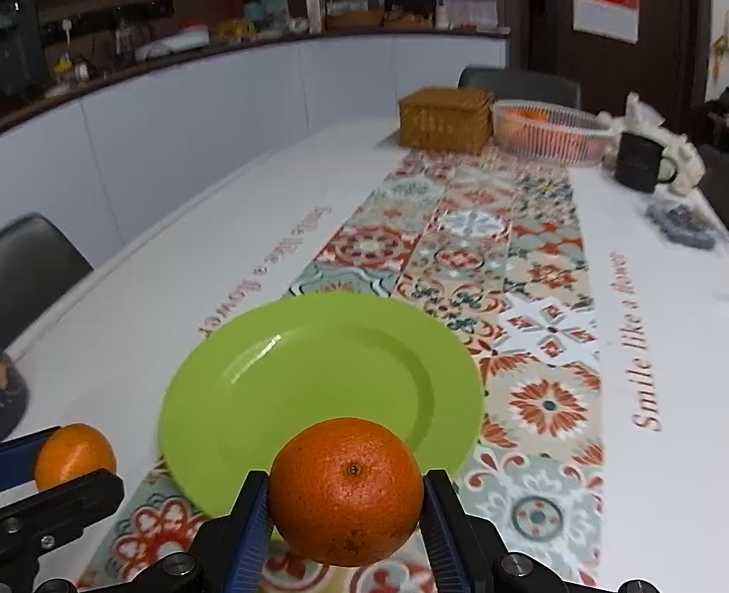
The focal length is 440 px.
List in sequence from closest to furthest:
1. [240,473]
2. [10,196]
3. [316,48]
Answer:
[240,473] < [10,196] < [316,48]

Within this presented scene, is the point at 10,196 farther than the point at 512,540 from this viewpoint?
Yes

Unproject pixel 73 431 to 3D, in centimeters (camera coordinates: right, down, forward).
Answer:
(-10.7, 4.5, 12.8)

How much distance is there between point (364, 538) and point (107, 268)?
54.2 centimetres

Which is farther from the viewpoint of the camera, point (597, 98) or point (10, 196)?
point (597, 98)

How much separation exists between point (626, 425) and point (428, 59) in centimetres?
175.3

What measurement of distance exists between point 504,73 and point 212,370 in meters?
1.22

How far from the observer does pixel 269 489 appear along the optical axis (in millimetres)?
104

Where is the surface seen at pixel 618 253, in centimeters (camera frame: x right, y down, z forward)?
(30.7, -6.3, 46.7)

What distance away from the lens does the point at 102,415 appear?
298 millimetres

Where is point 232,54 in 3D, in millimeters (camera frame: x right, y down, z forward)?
(-456, -893, 1360)

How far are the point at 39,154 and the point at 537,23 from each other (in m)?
2.10

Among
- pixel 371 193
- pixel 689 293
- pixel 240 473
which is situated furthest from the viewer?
pixel 371 193

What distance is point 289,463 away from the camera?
10.3 cm

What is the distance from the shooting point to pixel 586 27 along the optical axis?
64.52 inches

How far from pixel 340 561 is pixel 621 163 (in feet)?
2.61

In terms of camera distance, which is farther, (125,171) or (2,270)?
(125,171)

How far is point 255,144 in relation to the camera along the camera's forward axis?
5.217 ft

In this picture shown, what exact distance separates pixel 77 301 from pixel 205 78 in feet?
3.66

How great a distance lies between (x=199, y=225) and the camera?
1.893 ft

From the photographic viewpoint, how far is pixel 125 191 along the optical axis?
1.07 metres

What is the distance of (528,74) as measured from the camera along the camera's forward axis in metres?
1.11

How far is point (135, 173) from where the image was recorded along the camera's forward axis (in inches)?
42.73
